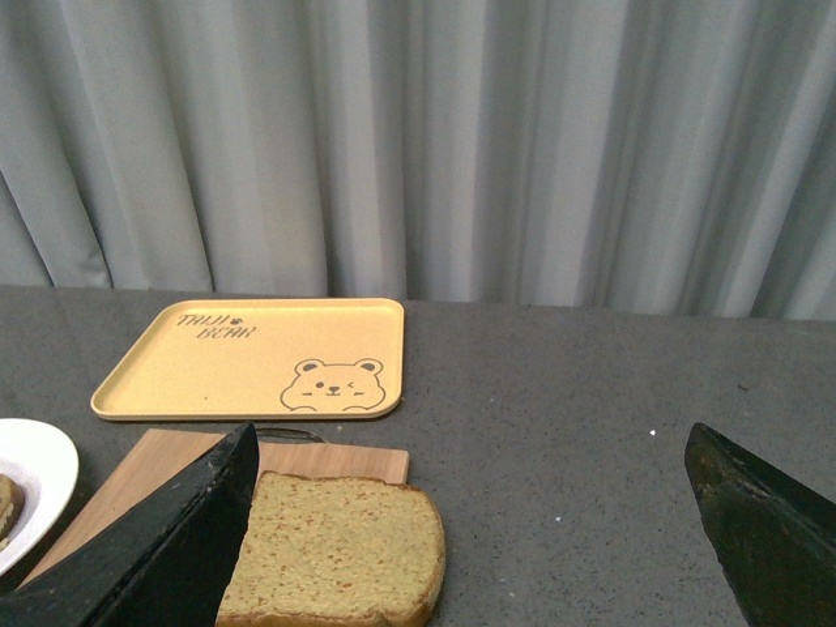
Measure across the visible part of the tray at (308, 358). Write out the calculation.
Real size ≈ 31.5 cm
Edges: (120, 361), (401, 358)
Size in pixels = √((401 - 120)² + (361 - 358)²) = 281 px
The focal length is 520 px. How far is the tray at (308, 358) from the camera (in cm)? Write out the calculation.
Depth = focal length × real size / size in pixels = 520 × 31.5 / 281 = 58.3 cm
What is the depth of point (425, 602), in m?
0.318
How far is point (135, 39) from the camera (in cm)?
56.7
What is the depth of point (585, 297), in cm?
72.0
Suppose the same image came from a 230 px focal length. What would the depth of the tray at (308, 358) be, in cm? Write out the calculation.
Depth = focal length × real size / size in pixels = 230 × 31.5 / 281 = 25.8 cm
